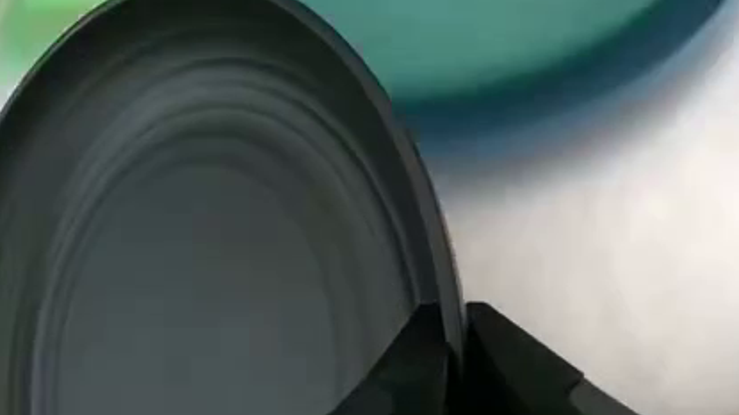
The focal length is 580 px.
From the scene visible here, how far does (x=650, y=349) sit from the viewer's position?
0.184m

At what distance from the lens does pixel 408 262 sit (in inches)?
4.70

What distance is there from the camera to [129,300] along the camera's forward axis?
0.524ft

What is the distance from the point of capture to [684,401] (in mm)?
174

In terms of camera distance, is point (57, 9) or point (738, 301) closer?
point (738, 301)

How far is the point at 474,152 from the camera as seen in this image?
0.774 feet

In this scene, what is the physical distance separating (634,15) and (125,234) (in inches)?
7.73

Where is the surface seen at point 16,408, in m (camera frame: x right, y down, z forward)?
(-0.104, 0.059, 0.172)

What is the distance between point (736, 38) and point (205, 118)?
0.203m

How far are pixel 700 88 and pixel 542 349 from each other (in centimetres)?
18.1

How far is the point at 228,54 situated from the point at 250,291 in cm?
6.0

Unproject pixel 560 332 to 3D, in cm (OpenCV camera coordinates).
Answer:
(6.6, 4.3, 19.6)

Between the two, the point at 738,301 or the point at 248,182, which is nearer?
the point at 248,182

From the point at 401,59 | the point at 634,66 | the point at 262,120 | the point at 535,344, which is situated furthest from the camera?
the point at 401,59

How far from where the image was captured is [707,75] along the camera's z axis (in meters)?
0.218

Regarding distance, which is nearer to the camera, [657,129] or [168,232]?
[168,232]

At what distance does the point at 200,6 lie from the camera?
0.491 ft

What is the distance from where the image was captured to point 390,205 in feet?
0.403

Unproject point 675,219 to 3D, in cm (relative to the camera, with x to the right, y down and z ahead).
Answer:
(10.9, 0.4, 19.9)

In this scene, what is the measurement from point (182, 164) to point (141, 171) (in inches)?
0.59

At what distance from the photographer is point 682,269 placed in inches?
7.54

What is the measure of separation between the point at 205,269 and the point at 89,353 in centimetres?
4.7

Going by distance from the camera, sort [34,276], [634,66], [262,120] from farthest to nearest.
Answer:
[634,66] > [34,276] > [262,120]
